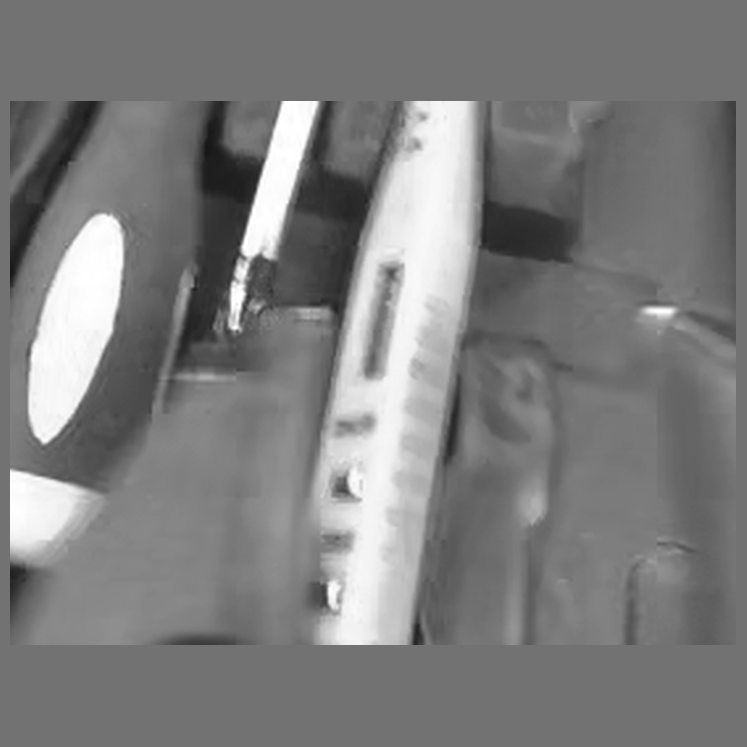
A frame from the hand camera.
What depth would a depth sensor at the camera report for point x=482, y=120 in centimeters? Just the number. 15.6
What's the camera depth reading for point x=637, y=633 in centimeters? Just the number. 14.9
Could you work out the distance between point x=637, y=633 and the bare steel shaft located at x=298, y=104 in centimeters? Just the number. 9.2
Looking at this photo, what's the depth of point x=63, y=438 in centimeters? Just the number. 13.3
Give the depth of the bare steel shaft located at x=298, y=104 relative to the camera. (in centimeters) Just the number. 15.8
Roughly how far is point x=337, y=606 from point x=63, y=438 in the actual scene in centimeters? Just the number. 4.0
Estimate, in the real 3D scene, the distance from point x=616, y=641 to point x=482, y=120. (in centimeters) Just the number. 7.9
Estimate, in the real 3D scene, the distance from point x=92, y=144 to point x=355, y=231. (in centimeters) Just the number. 4.2
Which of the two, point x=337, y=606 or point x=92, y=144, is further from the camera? point x=92, y=144
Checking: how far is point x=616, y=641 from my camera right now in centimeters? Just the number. 14.9
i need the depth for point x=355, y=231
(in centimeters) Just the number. 16.4
